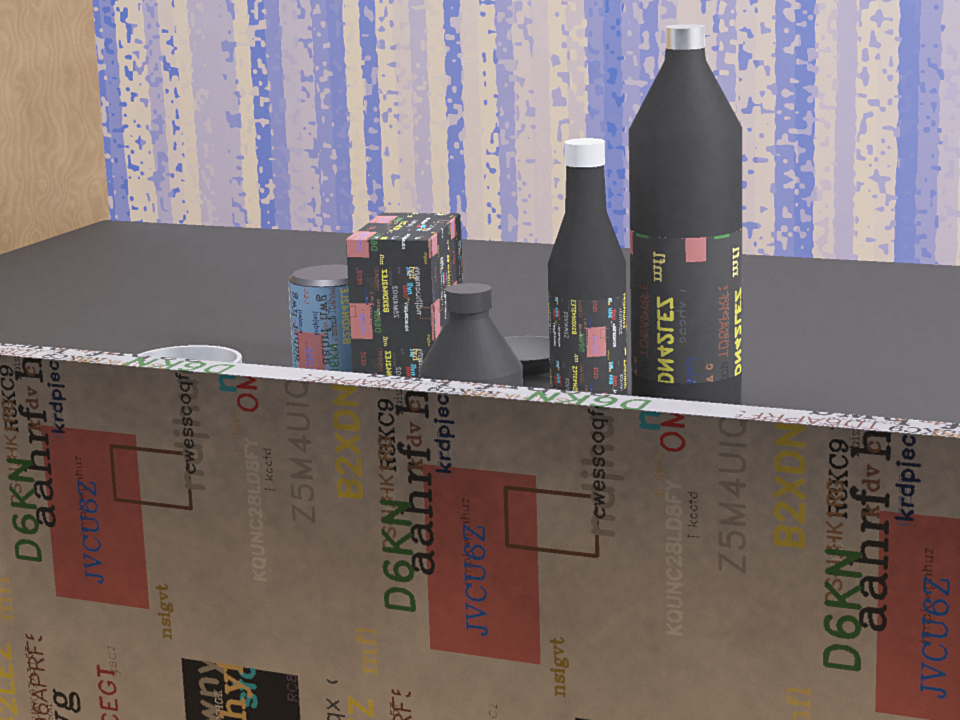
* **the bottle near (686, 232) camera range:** 1.5 m
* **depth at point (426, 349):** 1.5 m
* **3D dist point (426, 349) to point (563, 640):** 0.6 m
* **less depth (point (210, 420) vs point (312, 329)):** point (210, 420)
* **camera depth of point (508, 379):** 1.3 m
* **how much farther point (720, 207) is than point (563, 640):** 0.6 m
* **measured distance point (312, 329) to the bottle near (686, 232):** 0.3 m
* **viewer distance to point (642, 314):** 1.5 m
